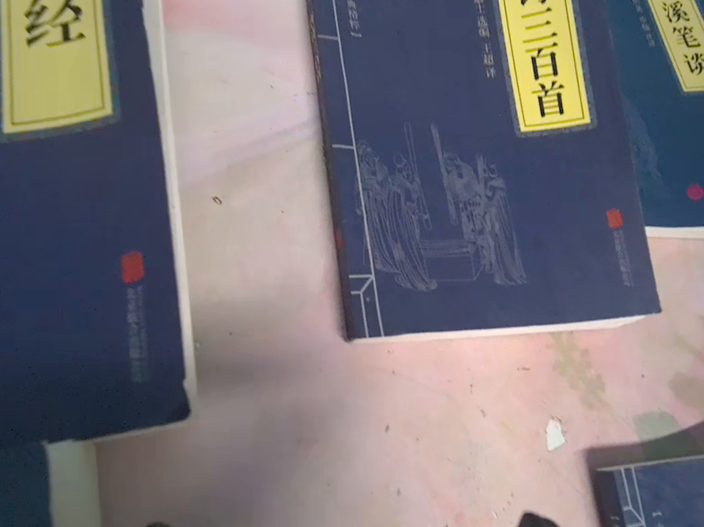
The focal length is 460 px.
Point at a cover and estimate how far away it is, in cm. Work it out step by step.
Position in the image: (491, 235)
Endpoints: (324, 137), (619, 95)
Apparent size = √((619 − 324)² + (137 − 95)²) = 298 px
Actual size ≈ 12.5 cm
Depth = focal length × actual size / apparent size = 460 × 12.5 / 298 = 19.3 cm
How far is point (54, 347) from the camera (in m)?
0.111
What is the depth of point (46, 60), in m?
0.126
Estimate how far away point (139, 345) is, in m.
0.112
